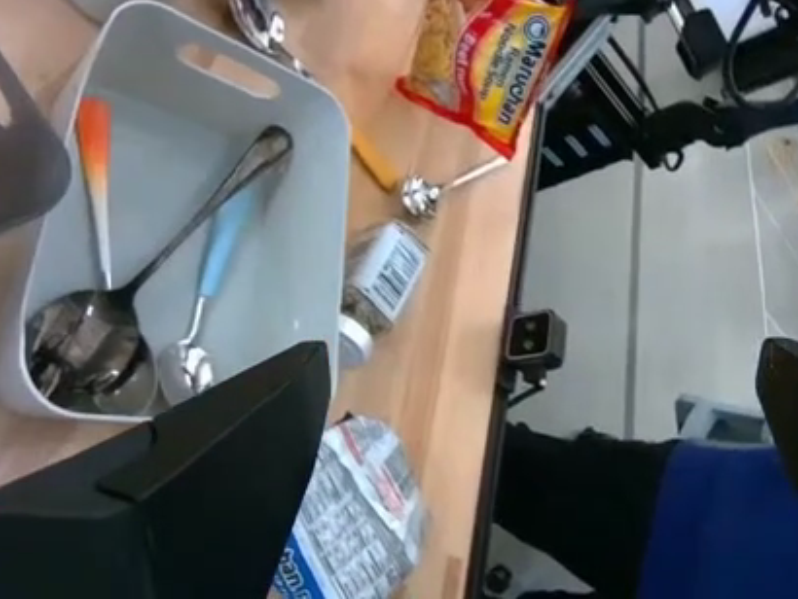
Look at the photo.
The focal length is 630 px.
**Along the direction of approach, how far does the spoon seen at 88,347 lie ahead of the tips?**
Approximately 0.159 metres.

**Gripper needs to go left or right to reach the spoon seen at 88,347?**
The spoon seen at 88,347? left.

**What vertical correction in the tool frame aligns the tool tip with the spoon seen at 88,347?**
It's 0.083 metres down.

